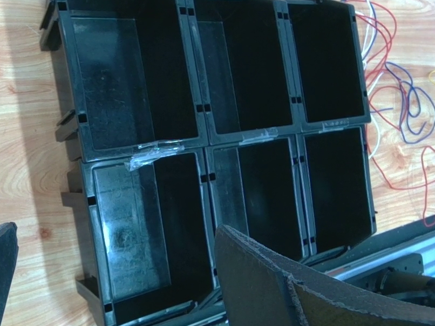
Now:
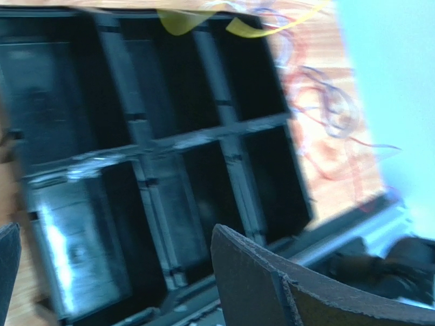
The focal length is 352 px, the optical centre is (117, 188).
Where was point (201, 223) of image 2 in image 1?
[248, 221]
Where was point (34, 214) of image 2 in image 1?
[93, 198]
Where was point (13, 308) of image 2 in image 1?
[55, 283]
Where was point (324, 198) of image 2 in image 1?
[386, 209]
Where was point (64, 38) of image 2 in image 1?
[134, 14]
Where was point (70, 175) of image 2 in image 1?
[130, 163]
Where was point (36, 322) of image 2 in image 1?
[77, 299]
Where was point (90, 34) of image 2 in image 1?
[167, 14]
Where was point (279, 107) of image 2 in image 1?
[359, 110]
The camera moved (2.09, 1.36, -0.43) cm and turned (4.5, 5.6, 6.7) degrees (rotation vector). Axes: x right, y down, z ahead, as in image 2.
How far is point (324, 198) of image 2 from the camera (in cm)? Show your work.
In image 1: (386, 209)
Lens distortion: small
Corrected for the turn = (386, 209) rotated by (-4.5, -5.6, -6.7) degrees = (338, 207)
Shift in x = 338 - 324 = 14 px
Pixels from centre = 338 - 117 = 221 px
Depth = (focal length · move right - pixels from centre · move ahead) / shift = (352 · 2.09 - 221 · (-0.43)) / 14 = (735.68 - (-95.03)) / 14 = 830.71 / 14 = 59.3 cm
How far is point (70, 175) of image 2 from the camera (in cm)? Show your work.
In image 1: (130, 163)
Lens distortion: small
Corrected for the turn = (130, 163) rotated by (-4.5, -5.6, -6.7) degrees = (94, 191)
Shift in x = 94 - 70 = 24 px
Pixels from centre = 94 - 117 = -23 px
Depth = (focal length · move right - pixels from centre · move ahead) / shift = (352 · 2.09 - (-23) · (-0.43)) / 24 = (735.68 - 9.89) / 24 = 725.79 / 24 = 30.2 cm
